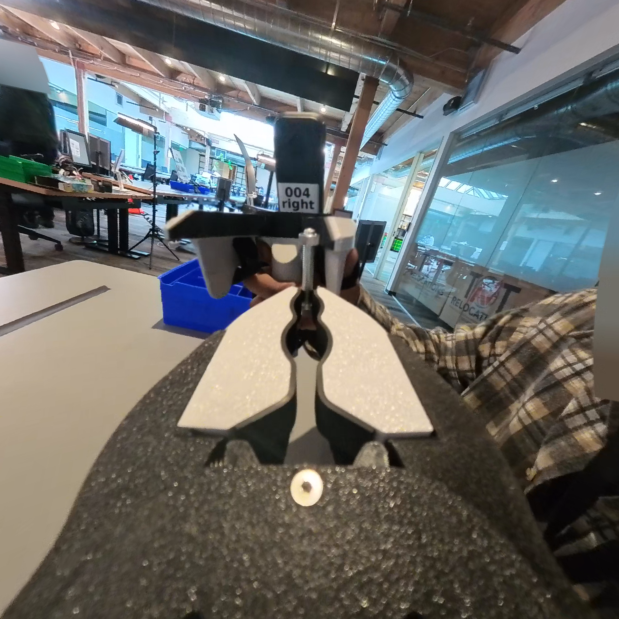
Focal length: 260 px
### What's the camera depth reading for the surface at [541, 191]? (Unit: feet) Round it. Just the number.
8

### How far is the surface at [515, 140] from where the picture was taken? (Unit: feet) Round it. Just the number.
9

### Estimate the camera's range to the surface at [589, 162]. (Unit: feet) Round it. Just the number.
7

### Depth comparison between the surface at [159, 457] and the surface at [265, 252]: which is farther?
surface at [265, 252]

